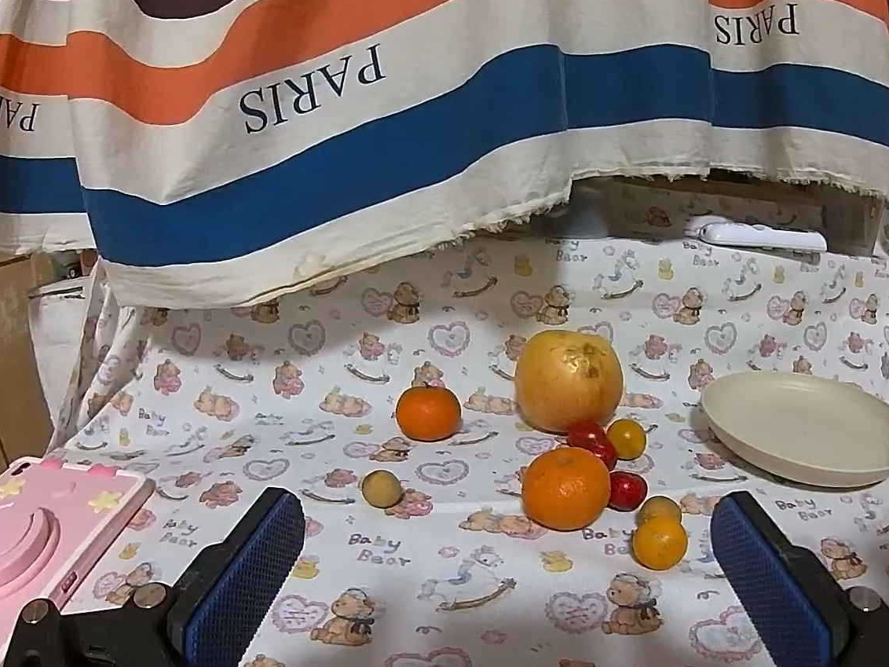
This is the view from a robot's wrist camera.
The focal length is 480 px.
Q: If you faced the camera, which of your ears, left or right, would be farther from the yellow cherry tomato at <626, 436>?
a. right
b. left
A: a
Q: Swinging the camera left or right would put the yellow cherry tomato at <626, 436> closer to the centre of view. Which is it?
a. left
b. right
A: b
